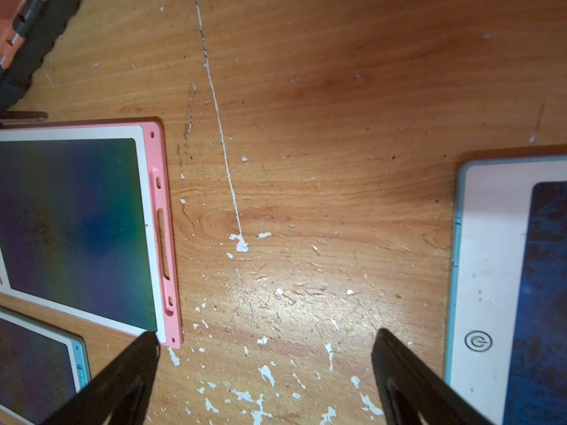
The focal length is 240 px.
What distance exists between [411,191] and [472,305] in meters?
0.069

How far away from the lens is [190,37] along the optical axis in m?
0.156

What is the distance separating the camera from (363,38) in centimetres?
13.1

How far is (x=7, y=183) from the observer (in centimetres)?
24.4

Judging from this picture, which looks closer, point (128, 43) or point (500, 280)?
point (500, 280)

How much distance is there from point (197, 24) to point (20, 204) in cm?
27.5

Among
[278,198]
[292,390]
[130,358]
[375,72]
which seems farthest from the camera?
[292,390]

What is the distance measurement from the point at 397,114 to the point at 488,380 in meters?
0.154

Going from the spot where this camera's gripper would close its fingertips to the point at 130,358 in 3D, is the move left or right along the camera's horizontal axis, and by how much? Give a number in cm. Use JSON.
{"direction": "left", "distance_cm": 4.4}

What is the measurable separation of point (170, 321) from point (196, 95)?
0.184 m

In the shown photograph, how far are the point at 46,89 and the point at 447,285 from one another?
1.155ft

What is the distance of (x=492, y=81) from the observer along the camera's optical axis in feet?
0.398

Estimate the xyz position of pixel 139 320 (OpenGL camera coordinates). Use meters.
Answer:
(-0.143, -0.100, -0.228)

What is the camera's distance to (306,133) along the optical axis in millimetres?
150

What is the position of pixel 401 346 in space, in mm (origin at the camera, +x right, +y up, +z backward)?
(40, -43, -86)

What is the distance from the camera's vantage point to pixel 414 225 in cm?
14.5

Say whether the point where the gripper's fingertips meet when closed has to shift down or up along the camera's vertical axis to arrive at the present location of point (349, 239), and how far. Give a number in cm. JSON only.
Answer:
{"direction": "up", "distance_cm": 3.3}

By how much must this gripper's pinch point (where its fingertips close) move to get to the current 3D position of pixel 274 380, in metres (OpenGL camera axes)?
(-0.002, -0.082, -0.105)

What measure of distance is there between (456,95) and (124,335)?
336mm

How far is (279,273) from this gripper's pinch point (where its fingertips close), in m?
0.082

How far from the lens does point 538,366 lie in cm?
14.1

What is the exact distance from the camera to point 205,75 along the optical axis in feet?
0.524

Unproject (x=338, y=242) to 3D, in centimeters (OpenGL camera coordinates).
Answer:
(3.5, -1.8, -16.0)

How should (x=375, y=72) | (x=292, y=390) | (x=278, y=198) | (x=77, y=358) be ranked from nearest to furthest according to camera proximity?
(x=375, y=72), (x=278, y=198), (x=292, y=390), (x=77, y=358)

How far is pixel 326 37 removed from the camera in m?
0.136

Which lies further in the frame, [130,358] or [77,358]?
[77,358]

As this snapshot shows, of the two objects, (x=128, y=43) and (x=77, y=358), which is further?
(x=77, y=358)
